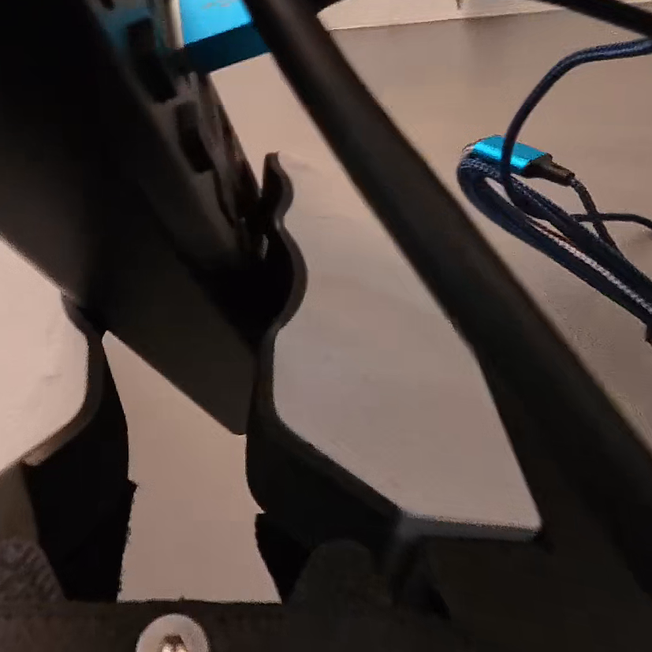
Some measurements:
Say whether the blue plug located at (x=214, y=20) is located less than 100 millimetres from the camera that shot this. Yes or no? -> yes
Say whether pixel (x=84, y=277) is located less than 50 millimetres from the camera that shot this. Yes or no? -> no
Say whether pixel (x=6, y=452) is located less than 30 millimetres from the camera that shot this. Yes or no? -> no
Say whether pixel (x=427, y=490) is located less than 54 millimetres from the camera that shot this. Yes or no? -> no
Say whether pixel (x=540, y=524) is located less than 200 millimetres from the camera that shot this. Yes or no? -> yes
